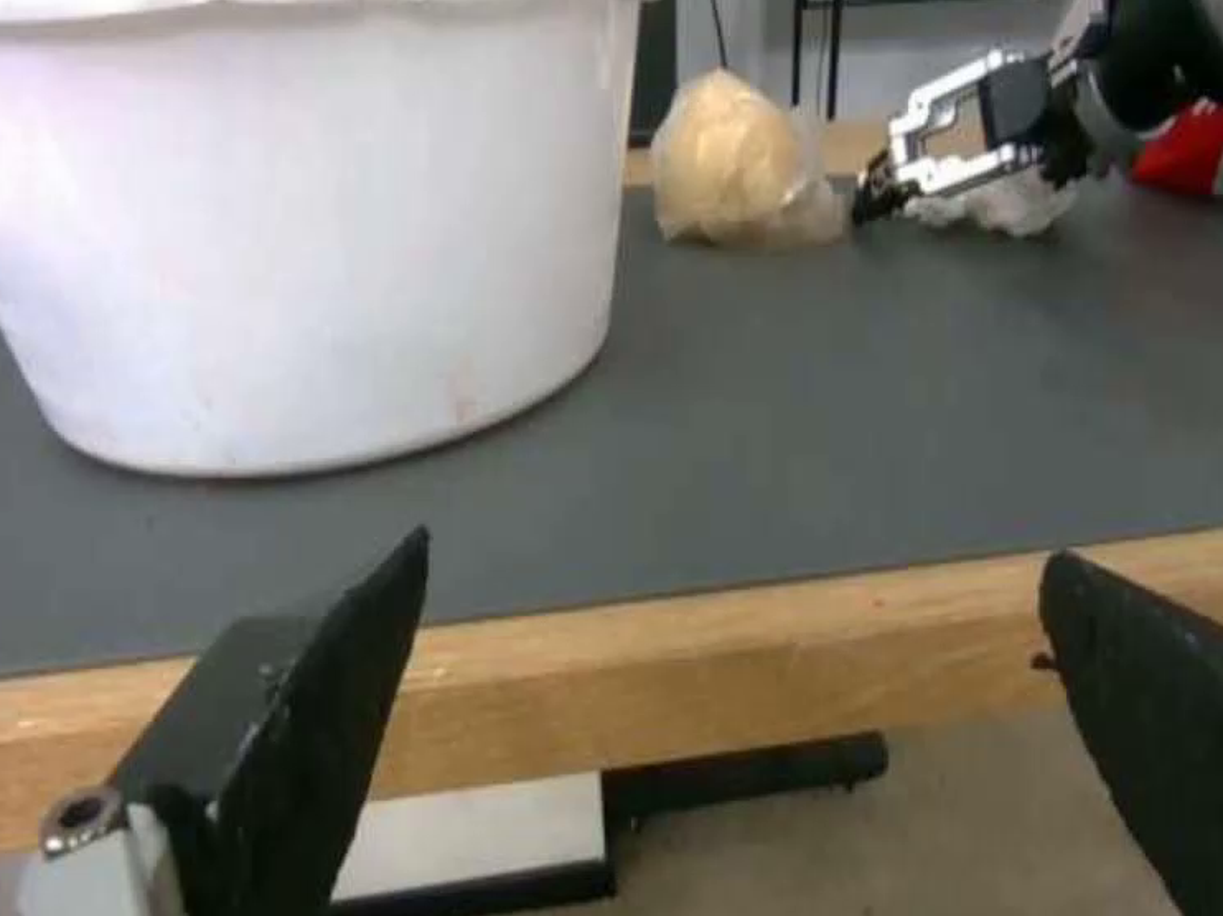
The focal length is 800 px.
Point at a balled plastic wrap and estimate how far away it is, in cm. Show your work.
Pixel: (739, 167)
Opposite edges: (651, 158), (821, 158)
Size in pixels = 821 - 651 = 170 px
True size: about 8.8 cm
Distance = focal length * true size / size in pixels = 800 * 8.8 / 170 = 41.4 cm
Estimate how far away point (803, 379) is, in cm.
27.1
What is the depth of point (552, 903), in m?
1.139
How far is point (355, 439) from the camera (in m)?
0.215
